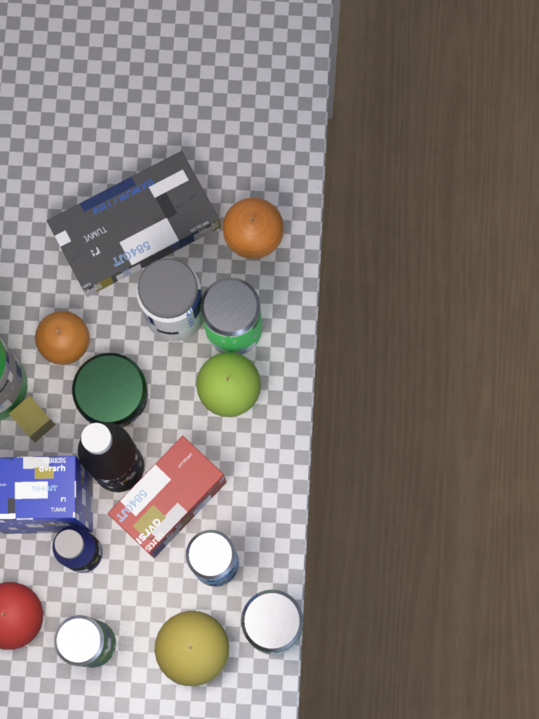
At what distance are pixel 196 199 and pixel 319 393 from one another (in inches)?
27.76

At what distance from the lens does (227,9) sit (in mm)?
2094

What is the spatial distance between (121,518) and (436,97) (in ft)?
3.643

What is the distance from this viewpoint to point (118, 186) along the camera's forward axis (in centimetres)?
201.6

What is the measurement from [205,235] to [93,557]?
40.5cm

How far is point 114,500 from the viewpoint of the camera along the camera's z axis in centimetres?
198.4

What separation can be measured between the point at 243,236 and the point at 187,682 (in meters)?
0.503

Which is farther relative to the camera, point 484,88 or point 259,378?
point 484,88

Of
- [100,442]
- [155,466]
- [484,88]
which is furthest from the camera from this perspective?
[484,88]

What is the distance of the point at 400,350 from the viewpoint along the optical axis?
266.7cm

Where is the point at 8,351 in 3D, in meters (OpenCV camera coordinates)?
(-0.285, -0.009, 1.895)

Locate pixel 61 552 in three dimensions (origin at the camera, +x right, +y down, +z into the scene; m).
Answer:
(-0.222, 0.205, 1.849)

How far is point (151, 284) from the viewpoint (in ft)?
6.226

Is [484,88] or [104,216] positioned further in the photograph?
[484,88]

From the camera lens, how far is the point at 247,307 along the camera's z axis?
1900mm

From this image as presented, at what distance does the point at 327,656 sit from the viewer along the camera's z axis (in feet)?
8.469

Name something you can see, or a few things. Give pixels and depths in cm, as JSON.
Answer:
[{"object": "box", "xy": [44, 494], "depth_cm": 182.2}, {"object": "jar", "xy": [170, 299], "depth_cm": 189.4}]

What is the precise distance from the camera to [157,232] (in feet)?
6.580
